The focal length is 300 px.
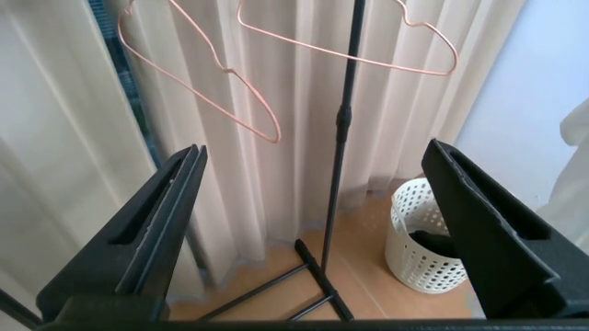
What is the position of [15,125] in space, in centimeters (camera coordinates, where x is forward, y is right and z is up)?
(55.0, -50.4, 7.2)

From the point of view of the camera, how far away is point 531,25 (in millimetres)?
1110

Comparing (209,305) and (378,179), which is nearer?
(209,305)

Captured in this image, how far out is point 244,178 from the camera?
3.031 feet

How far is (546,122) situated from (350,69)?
107.2 cm

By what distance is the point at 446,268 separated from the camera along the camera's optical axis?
0.992 meters

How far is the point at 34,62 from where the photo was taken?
21.20 inches

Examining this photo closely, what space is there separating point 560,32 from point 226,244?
1.421 metres

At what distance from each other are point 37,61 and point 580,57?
1.542 m

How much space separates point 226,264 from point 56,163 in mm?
744

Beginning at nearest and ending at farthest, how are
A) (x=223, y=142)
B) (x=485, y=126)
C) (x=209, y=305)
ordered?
(x=223, y=142) < (x=209, y=305) < (x=485, y=126)

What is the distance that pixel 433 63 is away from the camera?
42.27 inches

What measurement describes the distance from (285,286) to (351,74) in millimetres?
936

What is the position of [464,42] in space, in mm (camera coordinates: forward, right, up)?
(1080, 630, 443)

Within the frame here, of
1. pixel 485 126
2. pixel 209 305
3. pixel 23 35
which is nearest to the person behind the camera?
pixel 23 35

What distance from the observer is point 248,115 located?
828 millimetres

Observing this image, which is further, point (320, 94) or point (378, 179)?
point (378, 179)

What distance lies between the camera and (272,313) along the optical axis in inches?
45.62

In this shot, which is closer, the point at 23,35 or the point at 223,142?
the point at 23,35

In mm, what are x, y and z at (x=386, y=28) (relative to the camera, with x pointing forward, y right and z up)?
(879, 284, 402)

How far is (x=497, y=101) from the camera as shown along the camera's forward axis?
51.83 inches

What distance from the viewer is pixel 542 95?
1.159 m

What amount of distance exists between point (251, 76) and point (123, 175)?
404mm
